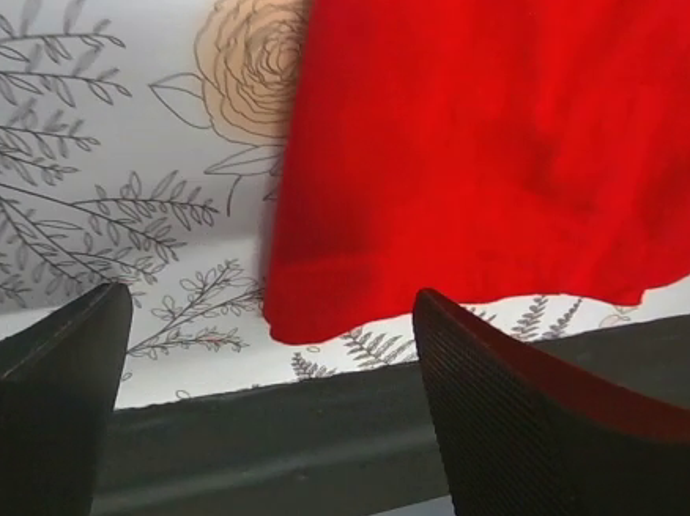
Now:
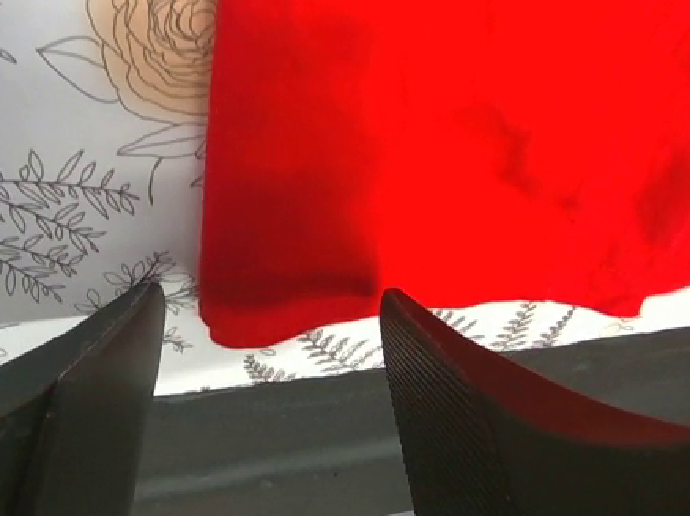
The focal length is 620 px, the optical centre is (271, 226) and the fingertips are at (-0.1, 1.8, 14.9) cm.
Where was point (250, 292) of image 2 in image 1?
[306, 294]
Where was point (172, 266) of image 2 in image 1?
[240, 272]
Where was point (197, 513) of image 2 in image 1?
[235, 508]
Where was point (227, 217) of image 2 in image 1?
[293, 227]
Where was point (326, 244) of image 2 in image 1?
[375, 249]
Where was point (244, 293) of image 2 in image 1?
[304, 295]
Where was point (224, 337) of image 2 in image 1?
[283, 335]
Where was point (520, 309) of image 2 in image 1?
[533, 303]
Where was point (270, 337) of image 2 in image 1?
[322, 334]
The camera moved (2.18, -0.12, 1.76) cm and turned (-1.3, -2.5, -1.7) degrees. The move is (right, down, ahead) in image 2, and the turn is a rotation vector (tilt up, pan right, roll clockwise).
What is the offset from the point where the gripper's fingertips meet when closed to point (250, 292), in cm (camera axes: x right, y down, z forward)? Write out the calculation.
Match in image 1: (306, 294)
Lens distortion: small
Corrected for the turn = (306, 294) rotated by (1.3, 2.5, 1.7) degrees = (331, 281)
Disparity in x = 331 - 250 = 81 px
Pixels from centre = 331 - 271 = 60 px
Depth = (focal length * move right - pixels from centre * move ahead) / disparity = (620 * 2.18 - 60 * 1.76) / 81 = (1351.6 - 105.6) / 81 = 1246 / 81 = 15.4 cm
Right of the camera = (x - centre x) * depth / focal length = (250 - 271) * 15.4 / 620 = -0.5 cm
Down from the camera = (y - centre y) * depth / focal length = (292 - 226) * 15.4 / 620 = 1.6 cm
From the fingertips = (right, down, depth) - fingertips = (-0.5, 1.6, 15.4) - (-0.1, 1.8, 14.9) = (-0.4, -0.2, 0.5) cm
Between the fingers? yes
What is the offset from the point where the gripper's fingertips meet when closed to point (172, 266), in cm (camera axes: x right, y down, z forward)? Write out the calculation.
Match in image 1: (240, 272)
Lens distortion: small
Corrected for the turn = (240, 272) rotated by (1.3, 2.5, 1.7) degrees = (266, 257)
Disparity in x = 266 - 172 = 94 px
Pixels from centre = 266 - 271 = -5 px
Depth = (focal length * move right - pixels from centre * move ahead) / disparity = (620 * 2.18 - (-5) * 1.76) / 94 = (1351.6 - (-8.8)) / 94 = 1360.4 / 94 = 14.5 cm
Right of the camera = (x - centre x) * depth / focal length = (172 - 271) * 14.5 / 620 = -2.3 cm
Down from the camera = (y - centre y) * depth / focal length = (266 - 226) * 14.5 / 620 = 0.9 cm
From the fingertips = (right, down, depth) - fingertips = (-2.3, 0.9, 14.5) - (-0.1, 1.8, 14.9) = (-2.2, -0.9, -0.4) cm
Between the fingers? maybe
